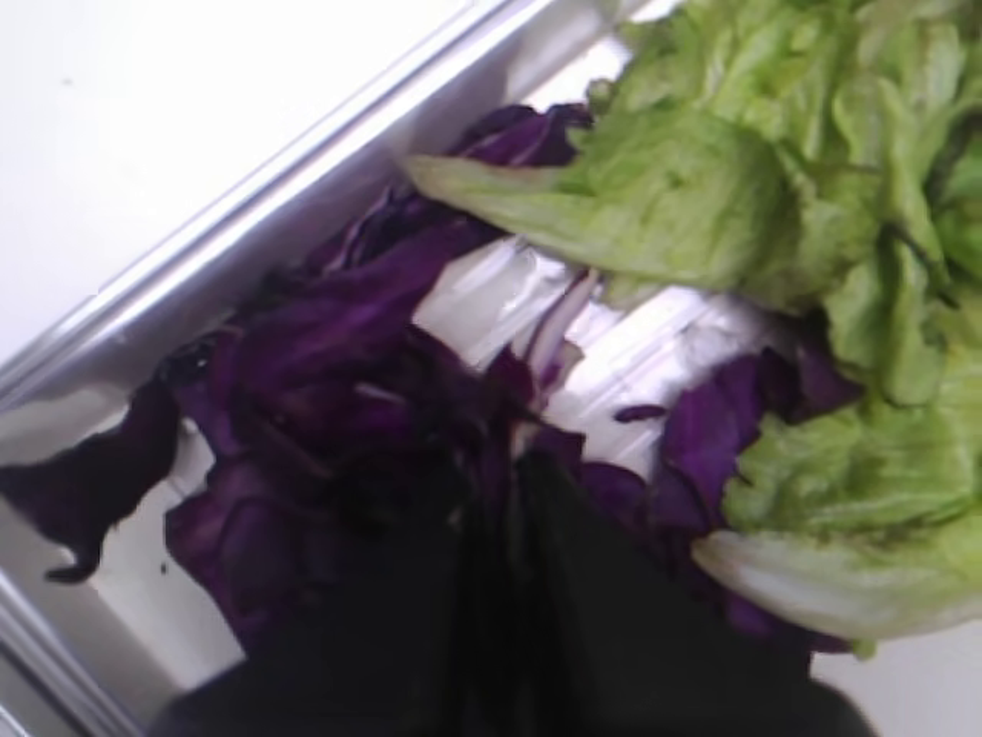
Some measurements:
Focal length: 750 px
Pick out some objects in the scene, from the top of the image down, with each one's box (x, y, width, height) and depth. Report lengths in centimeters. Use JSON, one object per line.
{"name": "metal tray", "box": [0, 0, 982, 737], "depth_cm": 14.0}
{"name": "green lettuce leaf", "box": [704, 3, 154, 158], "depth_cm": 12.5}
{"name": "green lettuce leaf", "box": [591, 9, 121, 105], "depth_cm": 12.9}
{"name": "green lettuce leaf", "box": [833, 20, 134, 270], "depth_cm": 11.6}
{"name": "green lettuce leaf", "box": [408, 106, 393, 189], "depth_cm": 12.7}
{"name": "green lettuce leaf", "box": [740, 147, 142, 168], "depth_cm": 11.1}
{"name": "green lettuce leaf", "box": [822, 235, 123, 170], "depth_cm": 12.1}
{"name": "green lettuce leaf", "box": [694, 284, 288, 356], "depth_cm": 13.4}

